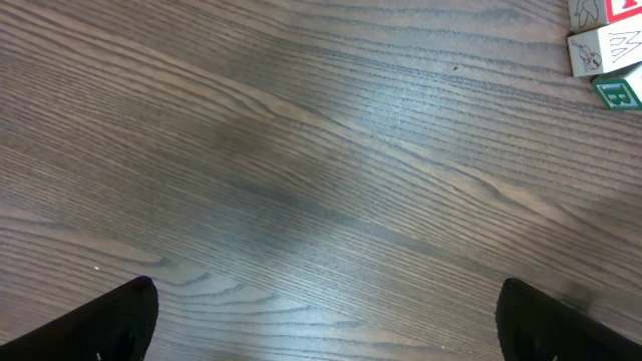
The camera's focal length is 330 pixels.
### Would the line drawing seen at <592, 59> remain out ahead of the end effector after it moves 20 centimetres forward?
no

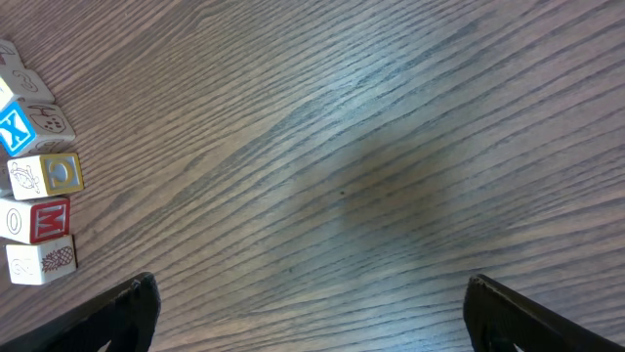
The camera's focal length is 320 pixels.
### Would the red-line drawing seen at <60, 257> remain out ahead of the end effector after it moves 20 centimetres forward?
no

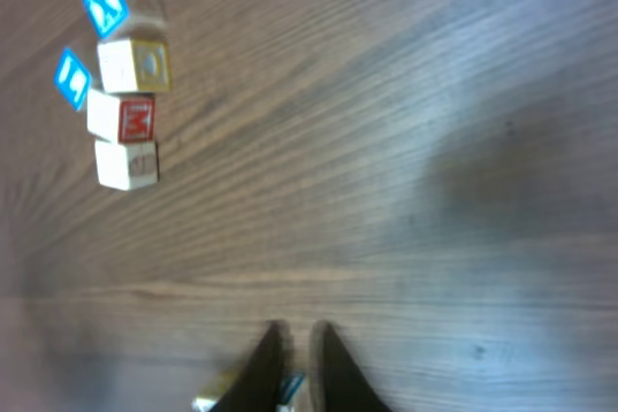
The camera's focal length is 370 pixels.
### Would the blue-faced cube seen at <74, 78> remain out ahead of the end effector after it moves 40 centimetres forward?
no

